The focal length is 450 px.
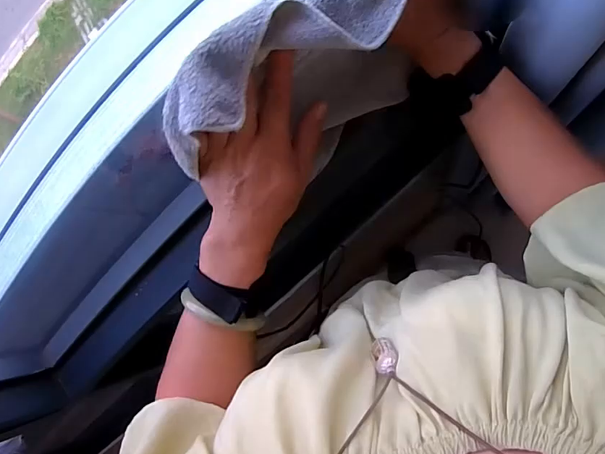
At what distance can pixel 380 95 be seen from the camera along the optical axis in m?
0.392

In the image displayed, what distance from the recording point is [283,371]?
248mm

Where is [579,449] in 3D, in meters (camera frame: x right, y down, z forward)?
(0.105, 0.094, 0.136)

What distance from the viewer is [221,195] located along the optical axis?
1.113 feet

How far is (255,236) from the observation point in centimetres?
34.5

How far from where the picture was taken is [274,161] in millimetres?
320

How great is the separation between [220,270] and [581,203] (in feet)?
0.908

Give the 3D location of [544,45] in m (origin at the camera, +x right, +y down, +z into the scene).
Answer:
(0.188, -0.142, 0.292)

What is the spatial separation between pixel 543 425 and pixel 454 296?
93mm

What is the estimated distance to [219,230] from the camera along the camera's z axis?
0.348 meters

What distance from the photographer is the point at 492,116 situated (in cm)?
32.7

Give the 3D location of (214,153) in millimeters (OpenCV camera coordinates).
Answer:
(-65, -53, 321)

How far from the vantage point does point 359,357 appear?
0.859 ft

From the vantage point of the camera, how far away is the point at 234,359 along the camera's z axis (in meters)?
0.368
